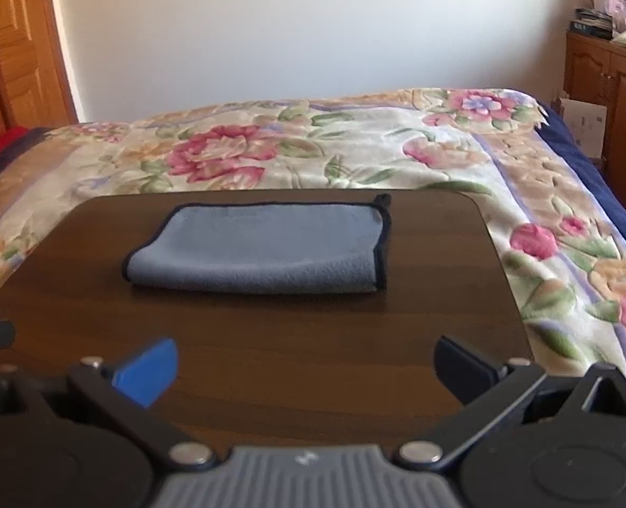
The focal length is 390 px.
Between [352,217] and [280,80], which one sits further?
[280,80]

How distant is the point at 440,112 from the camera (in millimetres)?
865

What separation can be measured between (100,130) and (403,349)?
3.523ft

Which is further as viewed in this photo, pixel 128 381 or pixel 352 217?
pixel 352 217

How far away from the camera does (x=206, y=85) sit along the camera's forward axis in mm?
1698

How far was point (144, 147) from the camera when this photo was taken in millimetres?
877

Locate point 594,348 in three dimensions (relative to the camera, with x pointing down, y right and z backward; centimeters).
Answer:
(9.6, 28.3, -31.1)

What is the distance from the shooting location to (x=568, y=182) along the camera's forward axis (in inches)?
22.23

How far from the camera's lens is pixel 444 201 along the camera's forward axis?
1.745 feet

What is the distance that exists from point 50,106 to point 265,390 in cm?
199.0

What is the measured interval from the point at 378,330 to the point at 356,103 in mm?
723

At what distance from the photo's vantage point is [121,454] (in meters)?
0.052

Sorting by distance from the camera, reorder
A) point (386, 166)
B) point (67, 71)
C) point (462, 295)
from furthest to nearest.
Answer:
1. point (67, 71)
2. point (386, 166)
3. point (462, 295)

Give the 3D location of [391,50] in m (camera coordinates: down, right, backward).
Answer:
(-0.886, 0.346, -1.519)

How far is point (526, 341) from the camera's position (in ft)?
1.060

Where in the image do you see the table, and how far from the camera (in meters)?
(251,338), 0.356 meters

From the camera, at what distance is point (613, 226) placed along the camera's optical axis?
0.465 metres

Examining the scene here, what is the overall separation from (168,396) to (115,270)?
8.77 inches
